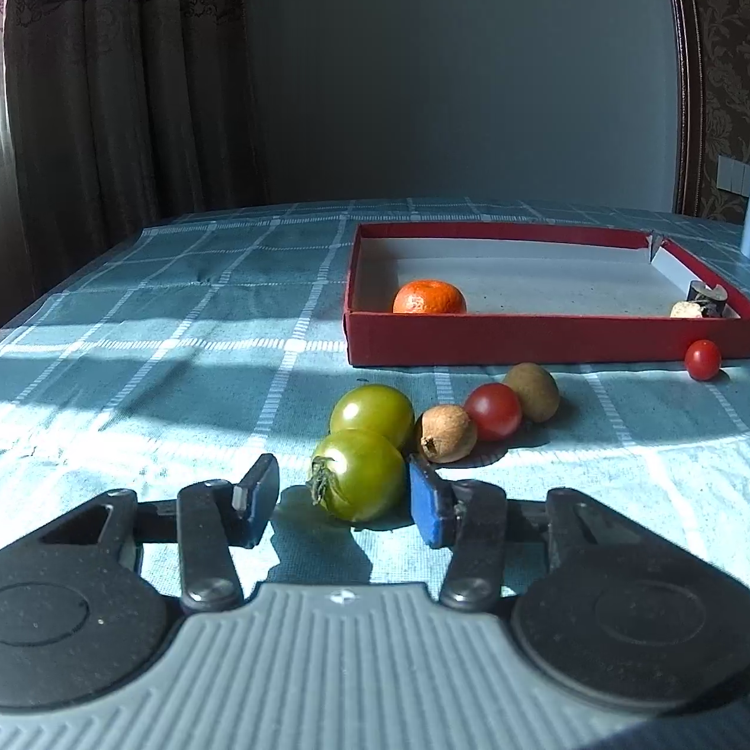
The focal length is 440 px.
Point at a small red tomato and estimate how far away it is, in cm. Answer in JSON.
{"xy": [702, 359], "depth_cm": 20.3}
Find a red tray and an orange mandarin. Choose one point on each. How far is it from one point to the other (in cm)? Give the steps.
Red tray: pixel (549, 338), depth: about 22.7 cm
Orange mandarin: pixel (430, 296), depth: about 24.8 cm
Gap in the image plane: about 6.9 cm
Depth gap = 24.8 - 22.7 = 2.1 cm
Distance = sqrt(gap in the image plane^2 + depth gap^2) = sqrt(6.9^2 + 2.1^2) = 7.2 cm
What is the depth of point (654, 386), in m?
0.212
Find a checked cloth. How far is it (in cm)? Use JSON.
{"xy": [146, 336], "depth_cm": 29.9}
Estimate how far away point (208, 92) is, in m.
1.011
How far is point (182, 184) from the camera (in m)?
0.946
